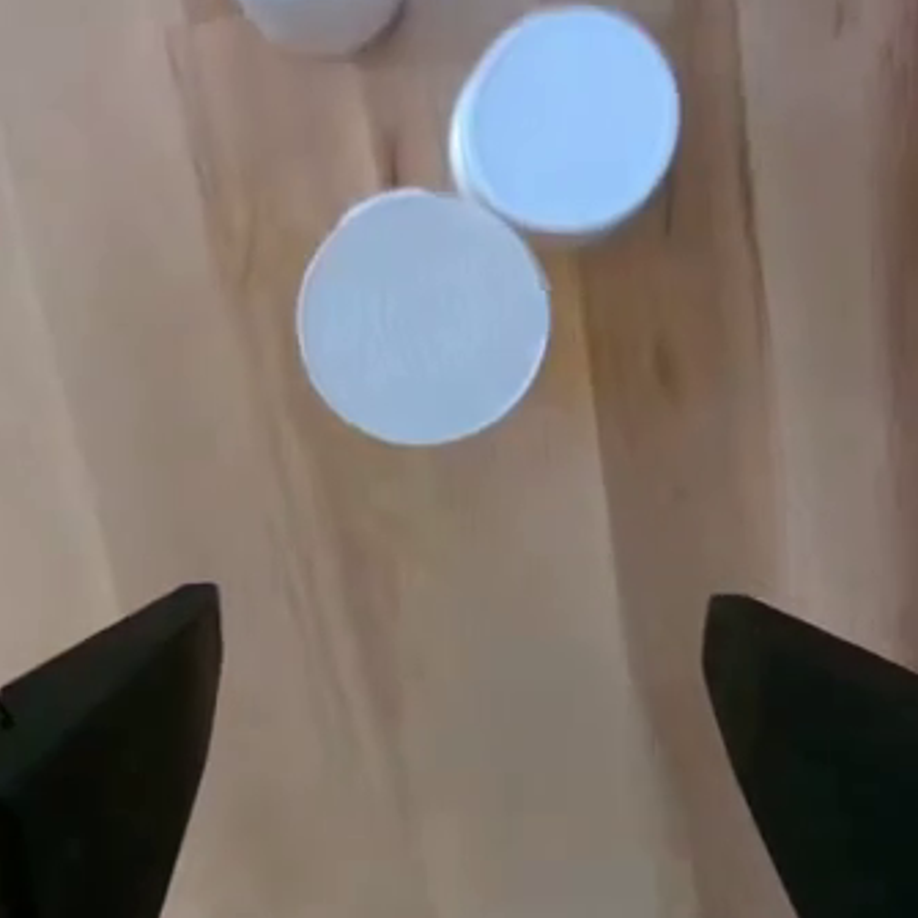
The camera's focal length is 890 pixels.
### What's the actual width across the white cap at (426, 300)? Reply in plain English.
I'd estimate 4.4 cm.

### I want to know how far the white cap at (426, 300) is from the camera. Reply in plain English.
It's about 15.7 cm away.

